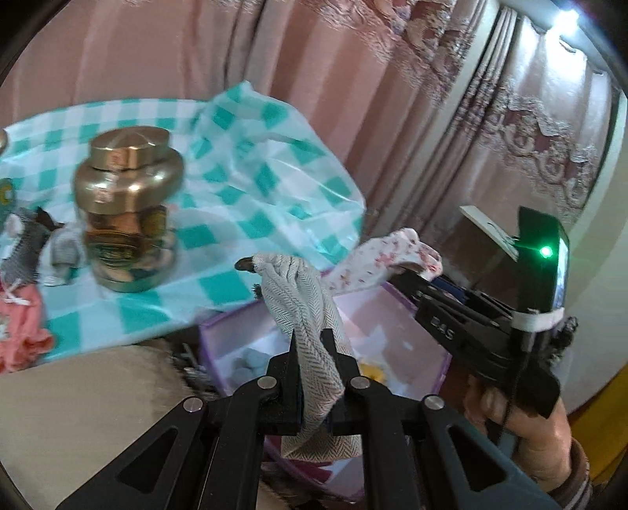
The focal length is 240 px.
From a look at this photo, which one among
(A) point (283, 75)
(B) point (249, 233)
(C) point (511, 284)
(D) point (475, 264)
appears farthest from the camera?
(D) point (475, 264)

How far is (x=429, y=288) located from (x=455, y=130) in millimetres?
1552

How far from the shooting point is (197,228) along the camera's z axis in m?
0.357

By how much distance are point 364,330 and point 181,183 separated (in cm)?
39.6

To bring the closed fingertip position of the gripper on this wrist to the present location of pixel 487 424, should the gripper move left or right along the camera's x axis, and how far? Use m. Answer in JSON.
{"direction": "right", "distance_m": 0.127}

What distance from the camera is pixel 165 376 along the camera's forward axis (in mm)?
187

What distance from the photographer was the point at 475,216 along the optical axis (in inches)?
40.44

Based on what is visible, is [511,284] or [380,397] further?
[511,284]

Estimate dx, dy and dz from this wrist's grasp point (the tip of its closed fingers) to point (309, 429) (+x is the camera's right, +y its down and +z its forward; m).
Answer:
(0.000, 0.024, -0.055)

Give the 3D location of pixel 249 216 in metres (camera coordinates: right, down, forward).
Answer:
(-0.112, -0.099, 0.426)

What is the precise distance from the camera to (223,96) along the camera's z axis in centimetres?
39.6

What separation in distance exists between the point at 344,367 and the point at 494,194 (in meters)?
1.748

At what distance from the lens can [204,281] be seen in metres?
0.288

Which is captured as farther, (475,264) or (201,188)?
(475,264)

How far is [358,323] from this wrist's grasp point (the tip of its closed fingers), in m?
0.349

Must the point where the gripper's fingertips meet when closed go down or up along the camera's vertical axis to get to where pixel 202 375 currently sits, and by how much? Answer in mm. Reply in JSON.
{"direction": "down", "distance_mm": 89}

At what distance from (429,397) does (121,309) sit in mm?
287

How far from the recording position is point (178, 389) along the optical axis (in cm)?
18.6

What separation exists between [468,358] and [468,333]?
1.4cm

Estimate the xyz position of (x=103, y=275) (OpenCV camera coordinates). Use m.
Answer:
(-0.237, 0.005, 0.202)

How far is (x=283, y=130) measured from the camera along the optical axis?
1.312 feet

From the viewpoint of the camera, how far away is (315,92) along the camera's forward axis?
0.512 m

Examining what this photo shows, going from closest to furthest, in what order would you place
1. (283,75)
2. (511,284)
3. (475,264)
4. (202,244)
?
(202,244), (283,75), (511,284), (475,264)

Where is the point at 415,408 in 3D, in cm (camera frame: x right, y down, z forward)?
(3.6, 4.7, 6.7)

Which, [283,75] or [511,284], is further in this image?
[511,284]

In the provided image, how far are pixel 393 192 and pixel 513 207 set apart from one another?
0.905m

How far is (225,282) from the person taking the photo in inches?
11.79
